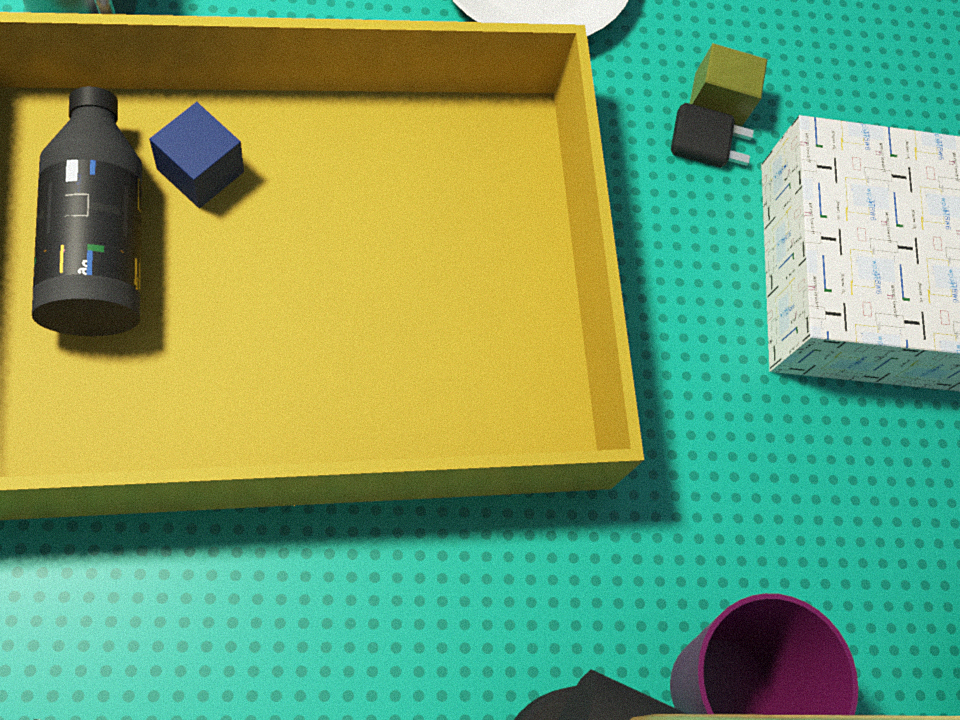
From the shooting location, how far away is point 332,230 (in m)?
0.748

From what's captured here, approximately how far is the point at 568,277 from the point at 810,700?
1.011 ft

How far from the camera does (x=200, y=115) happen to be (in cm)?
71.7

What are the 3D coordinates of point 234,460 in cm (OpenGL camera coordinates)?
(-15.1, -6.2, -68.6)

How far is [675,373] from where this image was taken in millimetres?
753

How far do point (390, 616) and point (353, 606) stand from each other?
0.023 m

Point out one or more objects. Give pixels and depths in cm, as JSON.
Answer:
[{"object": "plug", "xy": [707, 136], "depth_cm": 80.3}, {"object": "cube", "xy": [197, 154], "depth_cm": 70.7}]

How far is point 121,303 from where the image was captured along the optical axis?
0.656 metres

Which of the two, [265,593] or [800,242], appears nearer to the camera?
[265,593]

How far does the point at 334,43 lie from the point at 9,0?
238mm

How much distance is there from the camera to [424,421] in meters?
0.713

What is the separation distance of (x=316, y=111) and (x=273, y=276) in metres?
0.129

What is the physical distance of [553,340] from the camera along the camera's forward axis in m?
0.745

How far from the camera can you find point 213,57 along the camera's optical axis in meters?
0.735

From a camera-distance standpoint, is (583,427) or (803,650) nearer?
(803,650)

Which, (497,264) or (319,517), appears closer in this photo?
(319,517)

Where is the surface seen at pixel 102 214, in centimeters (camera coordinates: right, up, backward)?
(-22.5, 8.7, -66.4)

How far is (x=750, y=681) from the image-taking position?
2.253 ft
